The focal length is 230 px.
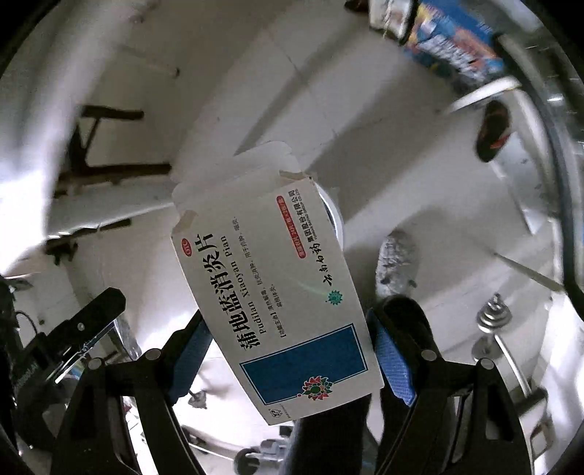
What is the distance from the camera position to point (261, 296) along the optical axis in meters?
0.091

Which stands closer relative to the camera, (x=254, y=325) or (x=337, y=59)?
(x=254, y=325)

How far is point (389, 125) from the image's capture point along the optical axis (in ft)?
1.684

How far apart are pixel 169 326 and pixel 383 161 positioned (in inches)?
46.08

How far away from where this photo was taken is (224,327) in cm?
9.1

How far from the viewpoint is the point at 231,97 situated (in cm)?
60.6

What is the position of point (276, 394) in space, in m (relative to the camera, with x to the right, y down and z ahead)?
(-0.008, 0.074, 0.095)

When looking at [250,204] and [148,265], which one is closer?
[250,204]

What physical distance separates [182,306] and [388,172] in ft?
3.145

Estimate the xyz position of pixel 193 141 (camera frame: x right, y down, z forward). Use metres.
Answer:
(-0.347, -0.370, 0.685)

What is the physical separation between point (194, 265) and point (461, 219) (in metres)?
0.695

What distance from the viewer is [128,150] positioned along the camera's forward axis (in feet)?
2.558

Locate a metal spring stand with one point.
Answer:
(492,318)

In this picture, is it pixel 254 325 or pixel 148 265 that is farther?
pixel 148 265

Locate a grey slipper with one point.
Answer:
[395,266]

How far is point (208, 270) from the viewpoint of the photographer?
8.9 cm

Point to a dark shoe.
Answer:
(492, 128)

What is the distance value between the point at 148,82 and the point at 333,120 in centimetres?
87.6

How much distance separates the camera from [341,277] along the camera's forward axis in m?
0.091

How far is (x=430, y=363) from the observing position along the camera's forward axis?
62 millimetres
